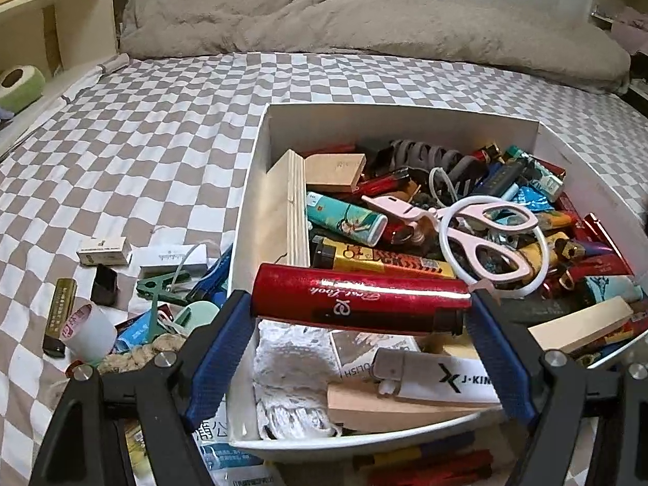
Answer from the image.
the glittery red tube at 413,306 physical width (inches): 0.8
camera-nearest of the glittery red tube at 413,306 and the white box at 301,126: glittery red tube
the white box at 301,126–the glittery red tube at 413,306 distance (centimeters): 22.2
